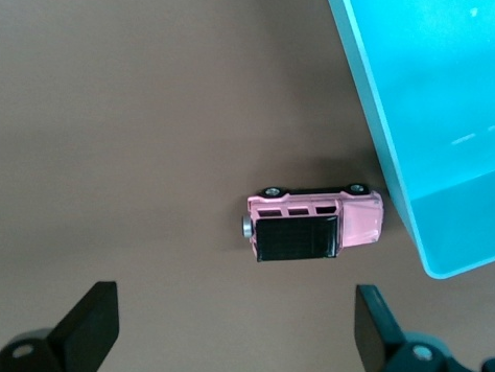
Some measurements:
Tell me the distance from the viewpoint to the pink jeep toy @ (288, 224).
0.346 m
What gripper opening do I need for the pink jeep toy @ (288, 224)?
0.062 m
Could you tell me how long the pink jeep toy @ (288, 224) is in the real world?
0.127 m
